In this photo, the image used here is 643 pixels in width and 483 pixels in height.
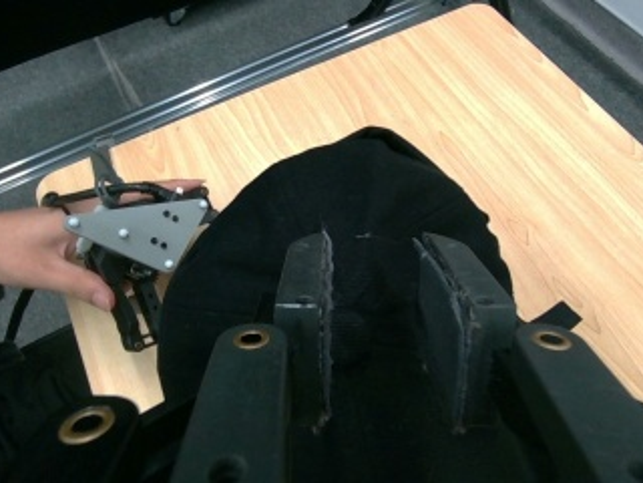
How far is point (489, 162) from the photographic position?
0.461 metres

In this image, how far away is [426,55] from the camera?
0.537 m

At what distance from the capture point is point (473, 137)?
1.563ft

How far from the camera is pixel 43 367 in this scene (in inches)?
18.71

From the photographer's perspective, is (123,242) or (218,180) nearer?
(123,242)

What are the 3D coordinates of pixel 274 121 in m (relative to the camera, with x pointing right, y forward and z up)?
(-0.053, 0.500, 0.136)

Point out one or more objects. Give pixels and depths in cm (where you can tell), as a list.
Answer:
- cap [338, 188]
- grey plate [137, 236]: 28.8 cm

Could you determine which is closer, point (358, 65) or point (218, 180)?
point (218, 180)

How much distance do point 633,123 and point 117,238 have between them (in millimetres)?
1462

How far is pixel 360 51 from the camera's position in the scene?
0.547 meters

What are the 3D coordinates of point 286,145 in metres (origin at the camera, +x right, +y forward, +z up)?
(-0.038, 0.484, 0.105)

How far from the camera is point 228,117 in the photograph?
19.95 inches

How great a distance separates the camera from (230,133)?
497 mm

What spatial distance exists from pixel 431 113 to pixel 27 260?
0.413 m

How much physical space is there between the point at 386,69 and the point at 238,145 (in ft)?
0.675

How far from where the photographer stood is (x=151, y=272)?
340mm

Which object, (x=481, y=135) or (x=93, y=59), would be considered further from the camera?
(x=93, y=59)

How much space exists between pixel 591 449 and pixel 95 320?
435 millimetres
